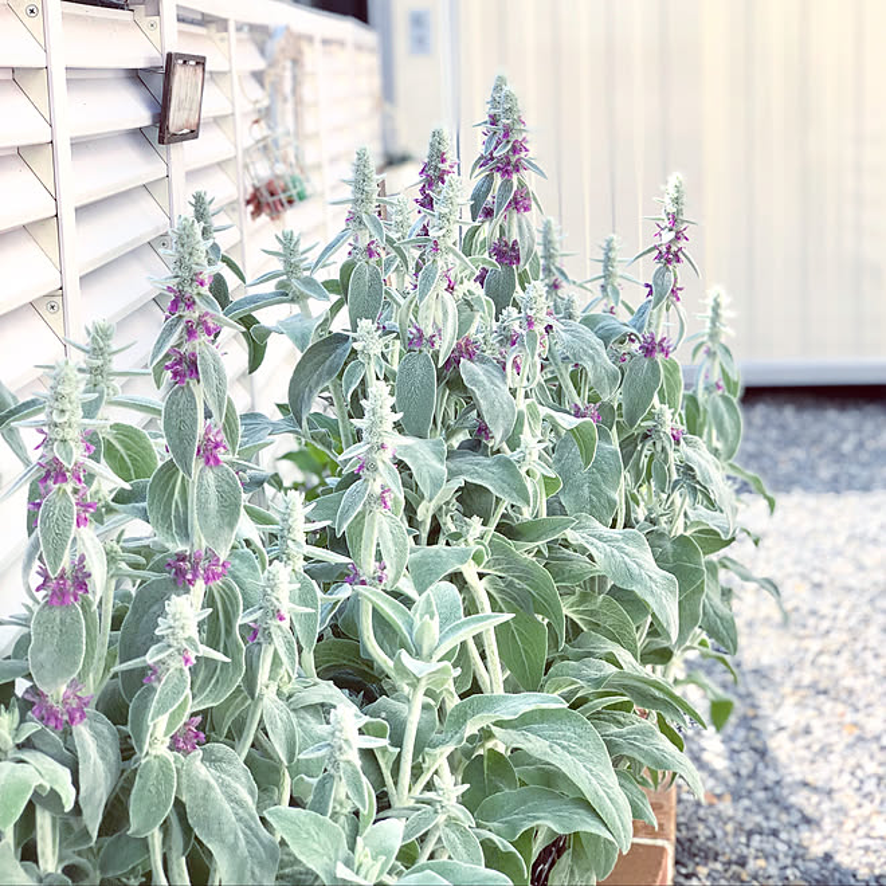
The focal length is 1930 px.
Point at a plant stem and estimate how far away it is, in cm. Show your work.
Location: (490, 631)
Edges: (470, 560), (501, 692)
Span in pixels = √((501 - 470)² + (692 - 560)²) = 136 px
Physical span ≈ 12.5 cm
Depth = focal length × physical span / span in pixels = 1930 × 12.5 / 136 = 177.4 cm
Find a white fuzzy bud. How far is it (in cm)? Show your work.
Location: (363, 185)
Edges: (361, 227), (364, 148)
Span in pixels = √((364 - 361)² + (227 - 148)²) = 79 px
Physical span ≈ 7.5 cm
Depth = focal length × physical span / span in pixels = 1930 × 7.5 / 79 = 183.2 cm
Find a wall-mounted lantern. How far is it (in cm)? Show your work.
Location: (181, 97)
Edges: (175, 142), (187, 54)
Span in pixels = √((187 - 175)² + (142 - 54)²) = 89 px
Physical span ≈ 10.3 cm
Depth = focal length × physical span / span in pixels = 1930 × 10.3 / 89 = 223.4 cm
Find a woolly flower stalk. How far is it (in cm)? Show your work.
Location: (65, 445)
Edges: (62, 363), (79, 526)
Span in pixels = √((79 - 62)² + (526 - 363)²) = 164 px
Physical span ≈ 11.8 cm
Depth = focal length × physical span / span in pixels = 1930 × 11.8 / 164 = 138.9 cm
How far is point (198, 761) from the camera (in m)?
1.446
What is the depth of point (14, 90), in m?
1.788
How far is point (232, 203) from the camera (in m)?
2.758
